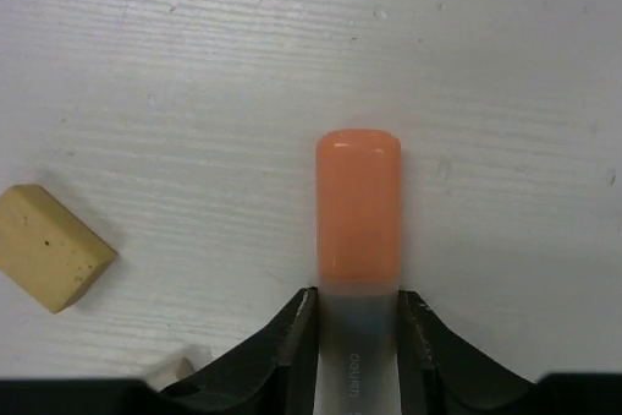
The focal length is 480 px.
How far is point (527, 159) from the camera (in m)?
0.15
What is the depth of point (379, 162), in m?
0.13
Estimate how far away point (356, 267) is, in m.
0.13
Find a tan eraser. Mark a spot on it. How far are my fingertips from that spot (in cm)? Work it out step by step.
Where the fingertips would meet: pixel (357, 301), depth ≈ 14.9 cm
Tan eraser: pixel (28, 235), depth ≈ 13.3 cm
Ahead = object depth - fingertip depth = 13.3 - 14.9 = -1.6 cm
Right of the fingertips ≈ -9.2 cm
Down from the fingertips ≈ -2.0 cm
Total distance = √(ahead² + right² + down²) = √((-1.6)² + (-9.2)² + (-2.0)²) = 9.5 cm
